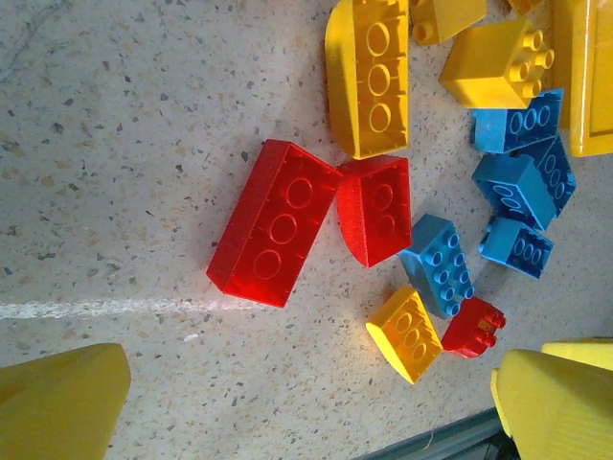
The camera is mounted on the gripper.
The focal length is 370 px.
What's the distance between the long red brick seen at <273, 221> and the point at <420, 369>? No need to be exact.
That's roughly 156 mm.
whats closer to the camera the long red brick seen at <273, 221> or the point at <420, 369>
The long red brick seen at <273, 221> is nearer.
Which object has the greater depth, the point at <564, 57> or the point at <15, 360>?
The point at <564, 57>, it's more distant.
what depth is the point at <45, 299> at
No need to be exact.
Somewhere near 132 mm.
